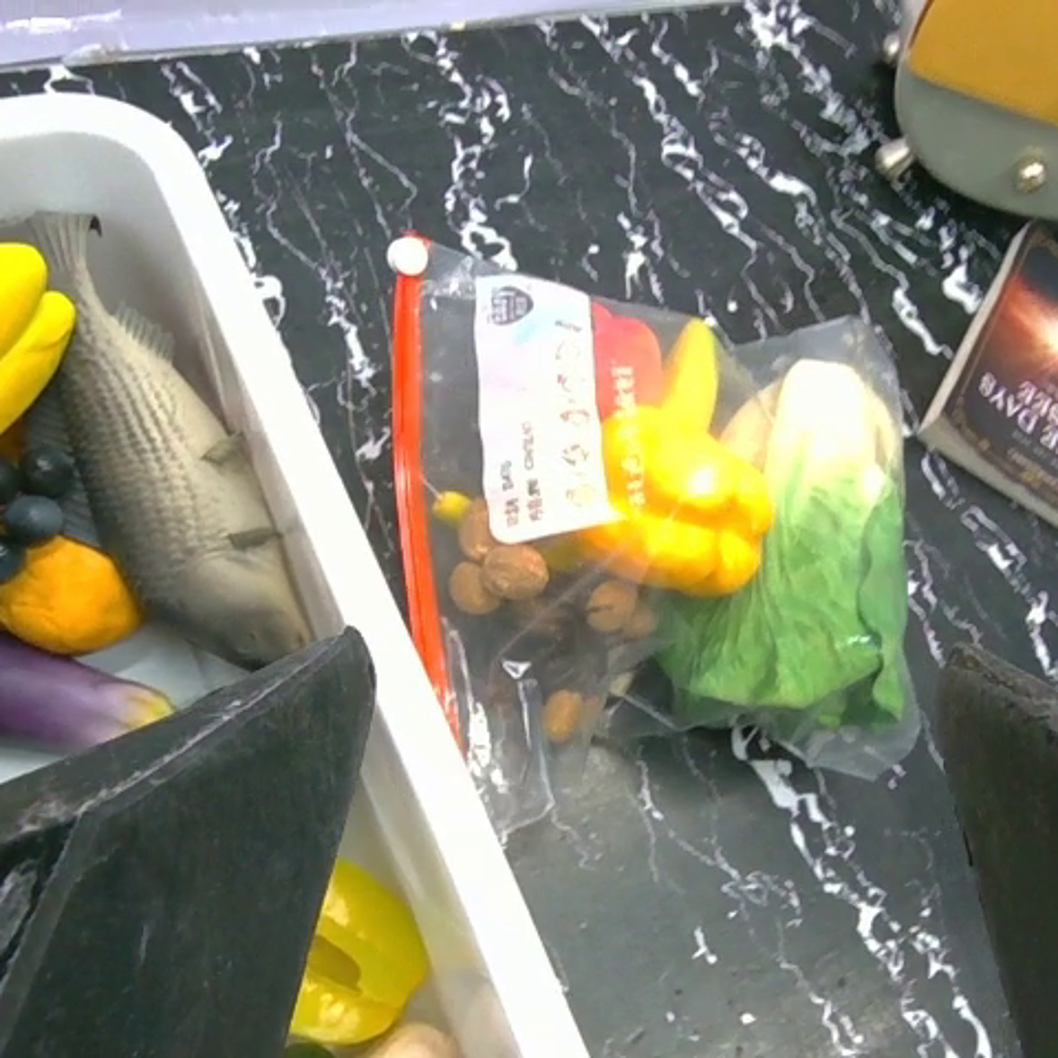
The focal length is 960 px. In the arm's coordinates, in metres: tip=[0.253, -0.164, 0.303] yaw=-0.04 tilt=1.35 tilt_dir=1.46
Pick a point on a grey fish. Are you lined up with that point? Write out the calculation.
Grey fish: at (168, 479)
Where the gripper would land if lowered vertically: (463, 880)
Gap right in the picture ≈ -0.130 m
Gap up in the picture ≈ 0.129 m
Picture right, in the arm's axes = (cos(yaw), sin(yaw)) = (cos(-0.04), sin(-0.04)) = (0.999, -0.040)
Picture up, in the arm's axes = (-sin(yaw), cos(yaw)) = (0.040, 0.999)
Move = gap right * picture right + gap up * picture up = -0.130 * (0.999, -0.040) + 0.129 * (0.040, 0.999) = (-0.125, 0.134) m
Goal = tip + move = (0.253, -0.164) + (-0.125, 0.134) = (0.128, -0.030) m
Length of the move = sqrt((-0.125)^2 + 0.134^2) = 0.183 m
Lined up (within 0.02 m)? 0.183 >= 0.02, so no
